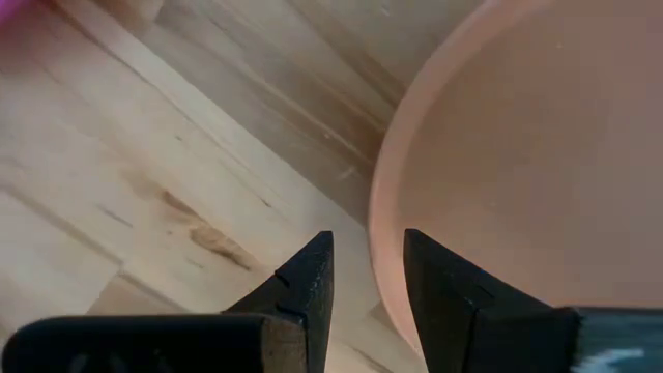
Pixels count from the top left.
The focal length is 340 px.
How much distance separates the camera from pixel (582, 166)? 13.1 centimeters
What's the z-distance of pixel (566, 249) from the camera? 14.3 centimeters
I'd like the distance from the camera to pixel (155, 253). 15.3 centimeters
Depth to pixel (340, 137), please. 13.2 centimeters
So how far away from us is pixel (588, 164) in this picture? 13.1 centimeters
